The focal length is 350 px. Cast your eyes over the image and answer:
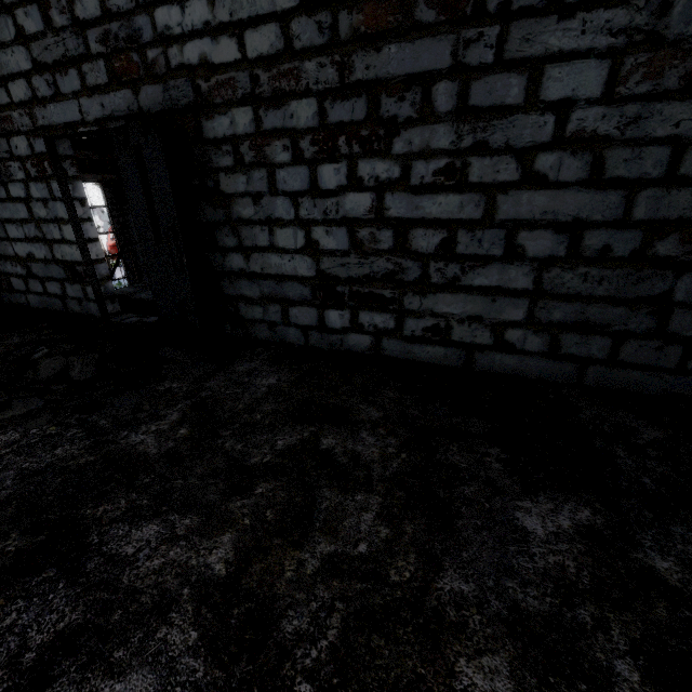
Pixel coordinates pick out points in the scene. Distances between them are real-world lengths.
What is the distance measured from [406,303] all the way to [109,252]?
37.3m

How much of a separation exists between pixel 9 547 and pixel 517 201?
363 cm

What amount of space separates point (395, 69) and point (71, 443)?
11.4 feet

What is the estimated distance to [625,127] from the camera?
216 cm

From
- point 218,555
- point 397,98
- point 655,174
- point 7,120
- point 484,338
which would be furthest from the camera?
point 7,120

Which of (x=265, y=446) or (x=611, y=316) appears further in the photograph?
(x=611, y=316)

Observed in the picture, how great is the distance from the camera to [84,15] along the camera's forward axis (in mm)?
3186

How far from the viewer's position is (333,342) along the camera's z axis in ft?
11.7

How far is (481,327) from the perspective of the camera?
117 inches

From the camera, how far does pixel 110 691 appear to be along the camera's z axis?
118cm

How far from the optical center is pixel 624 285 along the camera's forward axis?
97.7 inches

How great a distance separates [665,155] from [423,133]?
1.52 metres

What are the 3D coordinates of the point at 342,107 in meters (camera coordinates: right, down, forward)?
(-0.03, -1.86, 2.70)

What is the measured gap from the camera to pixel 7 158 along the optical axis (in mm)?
4281

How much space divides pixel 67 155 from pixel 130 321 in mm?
2095

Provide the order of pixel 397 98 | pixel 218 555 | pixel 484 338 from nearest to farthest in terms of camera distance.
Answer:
pixel 218 555, pixel 397 98, pixel 484 338

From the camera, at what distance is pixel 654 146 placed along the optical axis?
215cm

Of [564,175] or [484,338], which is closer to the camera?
[564,175]

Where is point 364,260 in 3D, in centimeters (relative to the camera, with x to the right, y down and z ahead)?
(17, -77, 311)

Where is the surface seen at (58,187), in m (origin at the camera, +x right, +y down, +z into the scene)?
(-3.45, -1.90, 4.15)

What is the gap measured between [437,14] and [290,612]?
3476mm

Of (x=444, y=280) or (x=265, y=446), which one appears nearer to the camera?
(x=265, y=446)

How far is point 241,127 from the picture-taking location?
3.05m
